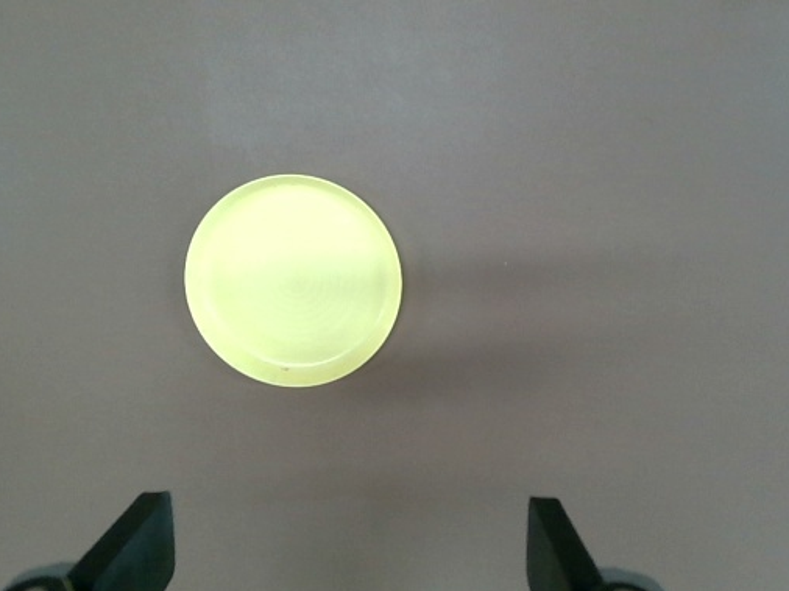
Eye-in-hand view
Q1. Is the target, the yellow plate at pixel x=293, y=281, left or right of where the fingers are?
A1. Left

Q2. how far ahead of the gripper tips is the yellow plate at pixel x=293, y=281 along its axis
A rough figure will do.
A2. About 15 in

